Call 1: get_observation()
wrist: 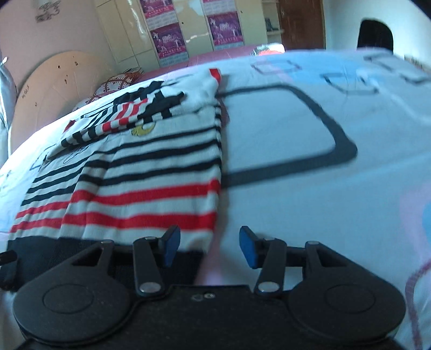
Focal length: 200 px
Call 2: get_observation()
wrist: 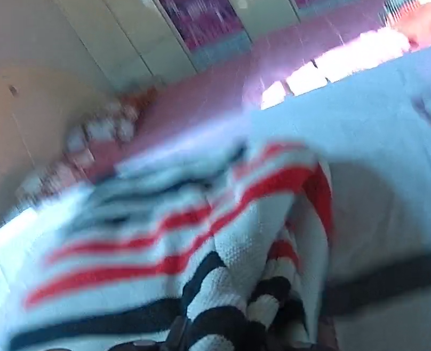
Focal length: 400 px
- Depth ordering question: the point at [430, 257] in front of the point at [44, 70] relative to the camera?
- yes
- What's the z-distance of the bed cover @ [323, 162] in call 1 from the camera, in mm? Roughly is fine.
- Around 196 mm.
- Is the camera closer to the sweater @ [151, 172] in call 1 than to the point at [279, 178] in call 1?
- no
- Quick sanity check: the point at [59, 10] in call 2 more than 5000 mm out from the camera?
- no
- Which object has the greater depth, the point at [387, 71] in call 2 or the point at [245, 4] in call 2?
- The point at [245, 4] in call 2, by depth.
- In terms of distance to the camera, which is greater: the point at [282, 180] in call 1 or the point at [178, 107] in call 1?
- the point at [178, 107] in call 1
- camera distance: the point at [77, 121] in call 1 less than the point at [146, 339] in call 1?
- no
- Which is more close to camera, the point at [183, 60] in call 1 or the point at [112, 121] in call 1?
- The point at [112, 121] in call 1 is closer.
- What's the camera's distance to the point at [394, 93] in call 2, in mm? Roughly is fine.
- It's roughly 339 mm from the lens.
